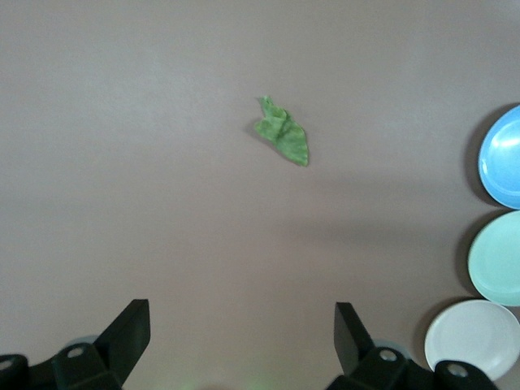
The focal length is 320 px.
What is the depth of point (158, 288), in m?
0.641
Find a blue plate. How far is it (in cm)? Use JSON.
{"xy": [499, 158], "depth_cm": 58.5}
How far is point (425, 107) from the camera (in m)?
0.576
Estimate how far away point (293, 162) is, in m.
0.593
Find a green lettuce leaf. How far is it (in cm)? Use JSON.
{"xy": [277, 127], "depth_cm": 57.2}
